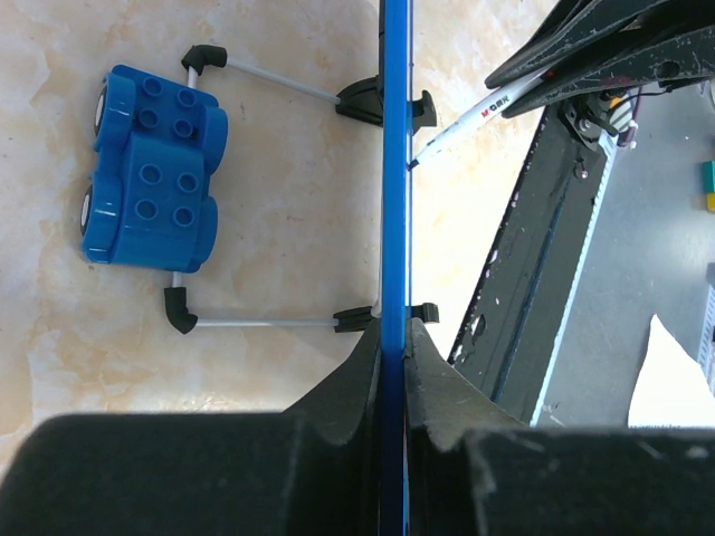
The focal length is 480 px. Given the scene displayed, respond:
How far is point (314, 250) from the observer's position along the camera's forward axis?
314mm

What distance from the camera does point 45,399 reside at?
0.748ft

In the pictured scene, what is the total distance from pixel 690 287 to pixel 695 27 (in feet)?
2.134

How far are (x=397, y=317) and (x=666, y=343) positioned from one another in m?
0.657

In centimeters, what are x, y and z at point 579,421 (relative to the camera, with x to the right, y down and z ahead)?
(23.0, 15.9, 48.2)

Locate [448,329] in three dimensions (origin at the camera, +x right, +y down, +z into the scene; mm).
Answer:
(74, 50, 384)

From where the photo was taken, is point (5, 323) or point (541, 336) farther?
point (541, 336)

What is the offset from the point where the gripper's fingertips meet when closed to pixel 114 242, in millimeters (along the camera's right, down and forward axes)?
(-119, -30, 73)

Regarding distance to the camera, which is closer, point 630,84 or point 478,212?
point 630,84

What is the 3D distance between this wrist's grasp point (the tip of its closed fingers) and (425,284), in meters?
0.225

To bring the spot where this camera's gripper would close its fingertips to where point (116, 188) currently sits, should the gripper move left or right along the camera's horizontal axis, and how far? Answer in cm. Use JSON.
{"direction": "left", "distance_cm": 11.7}

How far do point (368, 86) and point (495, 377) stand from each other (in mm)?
260

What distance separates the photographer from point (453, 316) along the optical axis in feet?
1.268

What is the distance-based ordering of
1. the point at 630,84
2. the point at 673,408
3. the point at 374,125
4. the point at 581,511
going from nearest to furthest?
1. the point at 581,511
2. the point at 630,84
3. the point at 374,125
4. the point at 673,408

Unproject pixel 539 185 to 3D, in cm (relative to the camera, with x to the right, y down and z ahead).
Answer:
(18.0, -8.1, 46.4)

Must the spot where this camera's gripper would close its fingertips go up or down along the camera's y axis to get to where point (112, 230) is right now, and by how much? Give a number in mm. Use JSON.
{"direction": "up", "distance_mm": 36}

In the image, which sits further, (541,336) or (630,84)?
(541,336)

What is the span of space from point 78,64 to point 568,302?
0.445 m

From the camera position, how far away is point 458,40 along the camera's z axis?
16.07 inches

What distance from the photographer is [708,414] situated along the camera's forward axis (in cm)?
69.8

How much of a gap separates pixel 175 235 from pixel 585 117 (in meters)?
0.466

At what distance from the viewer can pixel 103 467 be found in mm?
34

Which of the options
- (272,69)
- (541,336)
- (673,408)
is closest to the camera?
(272,69)

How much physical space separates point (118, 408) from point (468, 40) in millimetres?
384

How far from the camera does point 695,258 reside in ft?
2.307

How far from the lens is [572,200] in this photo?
498 mm

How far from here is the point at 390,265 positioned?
11.8 cm
